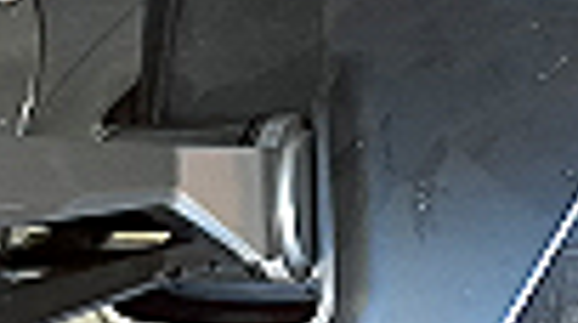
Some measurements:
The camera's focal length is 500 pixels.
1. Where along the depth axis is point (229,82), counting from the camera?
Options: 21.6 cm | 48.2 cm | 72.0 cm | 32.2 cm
48.2 cm
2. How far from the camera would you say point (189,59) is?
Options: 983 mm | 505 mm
505 mm
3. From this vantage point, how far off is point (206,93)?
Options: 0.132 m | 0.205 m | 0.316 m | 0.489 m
0.489 m
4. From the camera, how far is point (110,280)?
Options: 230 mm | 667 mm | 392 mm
230 mm
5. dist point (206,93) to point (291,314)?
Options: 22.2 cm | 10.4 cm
22.2 cm
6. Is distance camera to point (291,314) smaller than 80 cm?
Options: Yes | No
Yes
